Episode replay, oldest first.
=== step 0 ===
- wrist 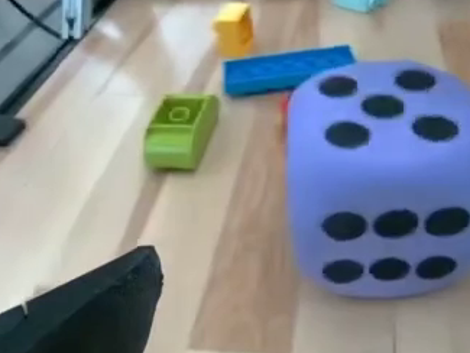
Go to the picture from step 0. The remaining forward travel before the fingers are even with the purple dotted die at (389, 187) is 6.2 centimeters.
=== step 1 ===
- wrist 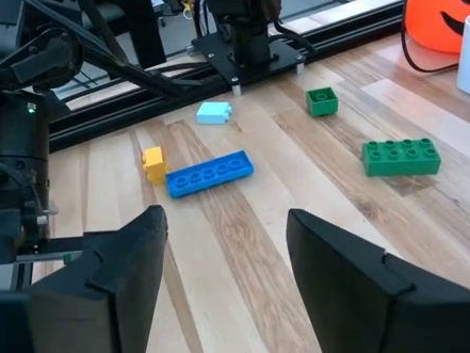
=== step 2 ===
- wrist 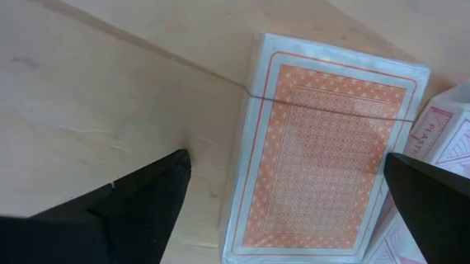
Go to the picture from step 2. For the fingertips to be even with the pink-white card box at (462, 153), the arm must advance 1.0 centimeters.
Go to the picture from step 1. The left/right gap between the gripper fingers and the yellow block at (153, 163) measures 5.6 centimeters to the left.
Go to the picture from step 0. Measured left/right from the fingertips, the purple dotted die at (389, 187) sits 2.5 centimeters to the right.
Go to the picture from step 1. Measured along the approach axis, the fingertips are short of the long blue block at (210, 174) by 26.2 centimeters.
